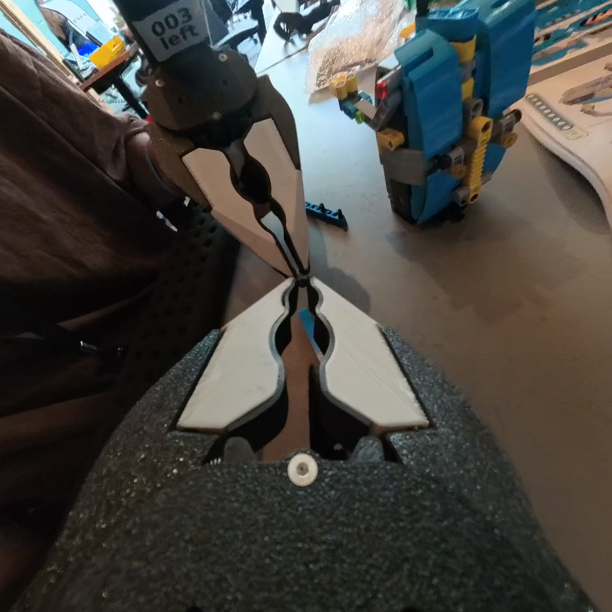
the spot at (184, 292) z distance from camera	267 millimeters.
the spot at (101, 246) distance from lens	290 millimeters.
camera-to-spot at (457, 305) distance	176 millimeters.
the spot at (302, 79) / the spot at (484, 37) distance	456 millimeters.
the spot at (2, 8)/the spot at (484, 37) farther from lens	The spot at (2, 8).
